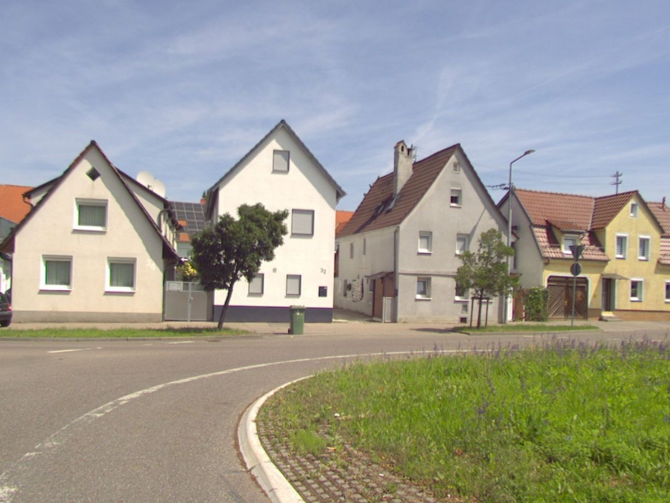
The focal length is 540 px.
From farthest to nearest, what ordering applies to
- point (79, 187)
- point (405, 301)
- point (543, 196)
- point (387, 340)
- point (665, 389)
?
point (543, 196) > point (405, 301) > point (79, 187) > point (387, 340) > point (665, 389)

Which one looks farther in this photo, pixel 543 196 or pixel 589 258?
pixel 543 196

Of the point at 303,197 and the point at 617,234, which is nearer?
the point at 303,197

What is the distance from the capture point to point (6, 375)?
9.54m

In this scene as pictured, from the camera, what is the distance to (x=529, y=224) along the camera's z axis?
3287 cm

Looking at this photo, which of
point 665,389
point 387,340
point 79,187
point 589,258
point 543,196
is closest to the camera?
point 665,389

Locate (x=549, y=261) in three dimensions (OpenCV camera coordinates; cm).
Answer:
(1180, 54, 3138)

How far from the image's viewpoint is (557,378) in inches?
283

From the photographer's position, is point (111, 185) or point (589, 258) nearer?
point (111, 185)

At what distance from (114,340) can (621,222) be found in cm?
2953

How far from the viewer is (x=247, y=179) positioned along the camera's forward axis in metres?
24.9

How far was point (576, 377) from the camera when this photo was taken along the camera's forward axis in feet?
22.1

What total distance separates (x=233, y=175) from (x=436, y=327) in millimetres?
11558

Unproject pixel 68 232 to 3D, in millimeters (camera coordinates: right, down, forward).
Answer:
(-11354, -792, 22390)

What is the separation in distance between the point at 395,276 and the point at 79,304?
48.2 feet

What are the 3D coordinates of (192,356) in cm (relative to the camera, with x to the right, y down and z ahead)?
(-357, 255, 1330)

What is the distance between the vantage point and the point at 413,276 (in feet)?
88.7

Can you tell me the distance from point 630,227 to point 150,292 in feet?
91.3

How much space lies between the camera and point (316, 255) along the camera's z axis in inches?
1005

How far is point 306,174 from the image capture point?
84.1 ft

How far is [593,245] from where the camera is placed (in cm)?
3323

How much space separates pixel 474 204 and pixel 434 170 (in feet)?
8.59

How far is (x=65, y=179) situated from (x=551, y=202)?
1079 inches
